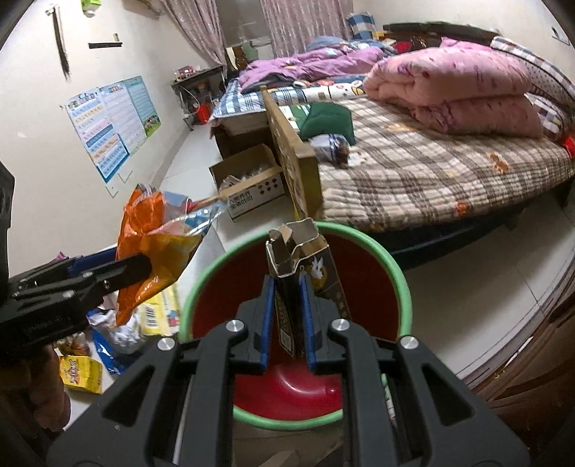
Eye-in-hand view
Camera-to-red bin at <403, 285> range in cm? Round it.
Approximately 20 cm.
How far apart, point to point, are point <132, 121> and the red bin at <403, 285> in cm? Round it.
I'd say 197 cm.
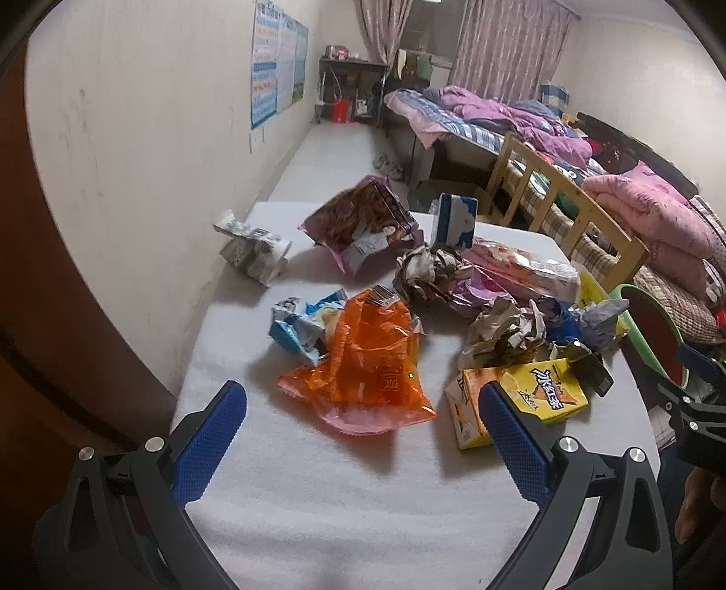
Camera-to-orange wrapper at <363, 364> range in cm? Round it.
Approximately 20 cm.
How far apart, point to point, are the orange wrapper at <363, 364> and point <240, 127> in cm? Round it.
I'd say 101 cm.
